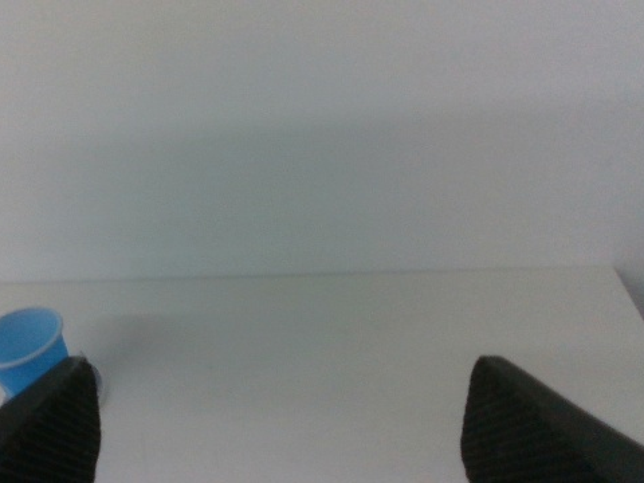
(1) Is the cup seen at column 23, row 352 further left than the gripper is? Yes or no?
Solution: Yes.
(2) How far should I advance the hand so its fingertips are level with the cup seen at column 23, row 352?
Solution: Roughly 34.8 cm ahead of the tips.
